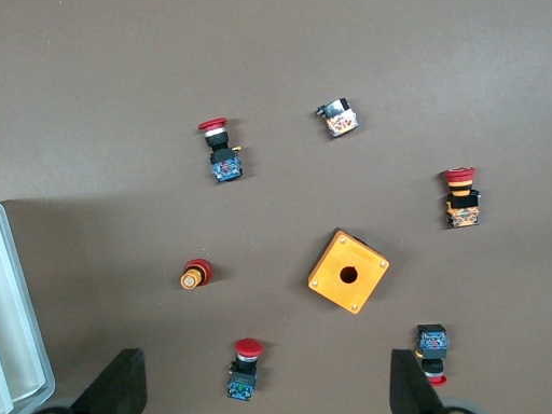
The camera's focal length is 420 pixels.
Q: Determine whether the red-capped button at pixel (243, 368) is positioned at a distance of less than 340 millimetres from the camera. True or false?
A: false
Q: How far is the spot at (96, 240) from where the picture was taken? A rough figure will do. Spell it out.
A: five hundred eighty-nine millimetres
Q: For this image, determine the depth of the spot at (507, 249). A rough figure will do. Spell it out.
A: five hundred forty-nine millimetres
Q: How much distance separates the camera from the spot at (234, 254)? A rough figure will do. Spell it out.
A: five hundred seventy-seven millimetres
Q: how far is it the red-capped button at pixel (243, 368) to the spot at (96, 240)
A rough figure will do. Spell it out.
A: two hundred sixty-seven millimetres
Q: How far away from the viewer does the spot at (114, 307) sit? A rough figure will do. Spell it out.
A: five hundred ninety-eight millimetres
